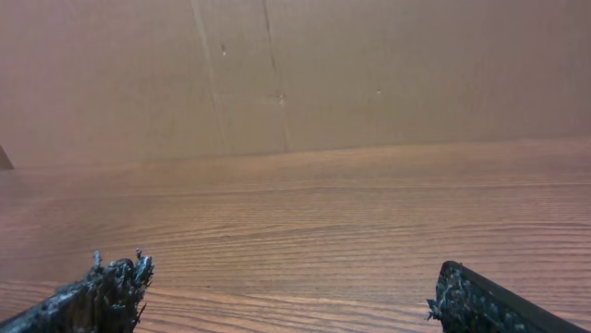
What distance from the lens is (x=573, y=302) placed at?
0.849ft

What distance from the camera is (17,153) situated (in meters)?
0.83

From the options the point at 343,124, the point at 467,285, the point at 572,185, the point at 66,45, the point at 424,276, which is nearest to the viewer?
the point at 467,285

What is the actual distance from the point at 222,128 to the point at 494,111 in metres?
0.54

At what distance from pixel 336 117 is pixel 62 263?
0.51m

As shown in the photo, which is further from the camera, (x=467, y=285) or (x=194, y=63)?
(x=194, y=63)

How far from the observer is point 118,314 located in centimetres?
8.1

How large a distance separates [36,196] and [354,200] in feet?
2.26

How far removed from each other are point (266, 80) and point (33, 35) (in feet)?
1.78

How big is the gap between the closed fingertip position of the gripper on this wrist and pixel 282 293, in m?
0.24

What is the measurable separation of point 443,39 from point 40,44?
84.8cm

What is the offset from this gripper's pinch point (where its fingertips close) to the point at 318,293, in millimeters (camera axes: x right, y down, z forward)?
(26, 98, 214)

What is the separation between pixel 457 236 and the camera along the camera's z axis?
1.151ft

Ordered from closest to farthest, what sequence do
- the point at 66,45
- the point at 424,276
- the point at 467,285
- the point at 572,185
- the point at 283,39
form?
the point at 467,285 → the point at 424,276 → the point at 572,185 → the point at 283,39 → the point at 66,45

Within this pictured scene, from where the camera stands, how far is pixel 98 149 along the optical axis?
76.4 centimetres

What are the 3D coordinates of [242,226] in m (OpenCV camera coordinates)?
(-0.073, 0.089, 0.435)

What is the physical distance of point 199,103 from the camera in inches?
25.70

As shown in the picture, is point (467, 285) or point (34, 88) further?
point (34, 88)

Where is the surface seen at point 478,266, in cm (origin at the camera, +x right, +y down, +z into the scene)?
(19.2, 10.5, 30.7)

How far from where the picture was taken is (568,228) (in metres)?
0.33

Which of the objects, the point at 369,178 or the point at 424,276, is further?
the point at 369,178

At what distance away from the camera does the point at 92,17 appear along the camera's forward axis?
619 mm

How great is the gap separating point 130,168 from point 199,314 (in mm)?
524

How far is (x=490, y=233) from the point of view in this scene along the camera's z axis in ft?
1.13

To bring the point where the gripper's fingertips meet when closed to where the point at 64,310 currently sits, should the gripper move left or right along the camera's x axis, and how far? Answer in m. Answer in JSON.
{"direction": "left", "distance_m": 0.048}

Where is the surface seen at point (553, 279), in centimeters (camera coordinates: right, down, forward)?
(24.6, 10.8, 28.0)

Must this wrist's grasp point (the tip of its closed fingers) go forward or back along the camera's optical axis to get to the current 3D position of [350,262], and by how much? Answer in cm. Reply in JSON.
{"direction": "forward", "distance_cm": 24.6}
